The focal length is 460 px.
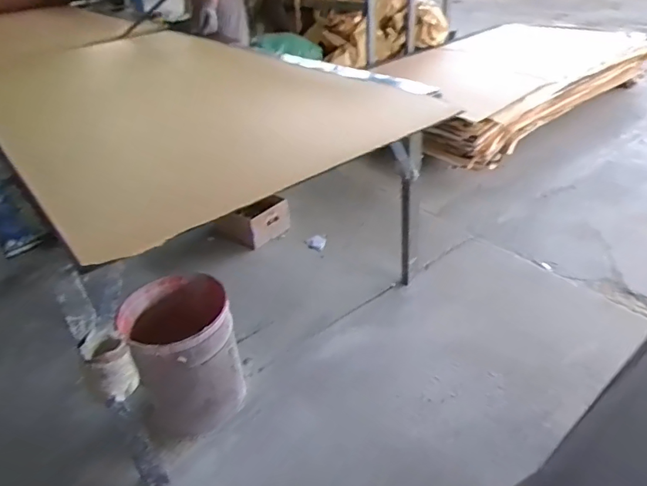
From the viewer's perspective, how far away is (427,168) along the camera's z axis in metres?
2.658

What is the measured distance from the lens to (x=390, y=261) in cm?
209.6

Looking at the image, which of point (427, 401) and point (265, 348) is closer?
point (427, 401)

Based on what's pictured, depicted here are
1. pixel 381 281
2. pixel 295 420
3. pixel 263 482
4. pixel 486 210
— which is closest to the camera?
pixel 263 482

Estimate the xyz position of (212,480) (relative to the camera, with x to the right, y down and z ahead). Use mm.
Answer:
(-305, 650, 1251)

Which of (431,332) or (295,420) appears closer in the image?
(295,420)

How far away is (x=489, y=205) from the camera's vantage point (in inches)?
87.23

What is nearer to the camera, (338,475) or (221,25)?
(338,475)

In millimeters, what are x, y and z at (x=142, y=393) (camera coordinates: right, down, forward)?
(-462, 383, 1161)

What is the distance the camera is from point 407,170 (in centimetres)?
163.1

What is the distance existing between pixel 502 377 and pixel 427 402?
0.280 m

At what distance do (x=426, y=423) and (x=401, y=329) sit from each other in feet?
1.144

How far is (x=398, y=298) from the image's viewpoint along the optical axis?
1.855 meters

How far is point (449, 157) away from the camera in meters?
2.723

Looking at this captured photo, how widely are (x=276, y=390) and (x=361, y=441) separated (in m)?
0.323

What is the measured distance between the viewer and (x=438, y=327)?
5.555 ft

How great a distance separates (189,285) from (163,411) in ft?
1.181

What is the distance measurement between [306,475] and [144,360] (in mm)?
551

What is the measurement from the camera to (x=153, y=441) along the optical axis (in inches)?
50.21

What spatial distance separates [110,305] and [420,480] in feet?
3.082

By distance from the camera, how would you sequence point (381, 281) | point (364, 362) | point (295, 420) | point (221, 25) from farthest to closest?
1. point (221, 25)
2. point (381, 281)
3. point (364, 362)
4. point (295, 420)

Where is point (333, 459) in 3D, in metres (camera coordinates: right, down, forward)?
(0.029, 0.617, 1.309)

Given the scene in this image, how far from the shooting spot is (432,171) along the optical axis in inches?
106.72
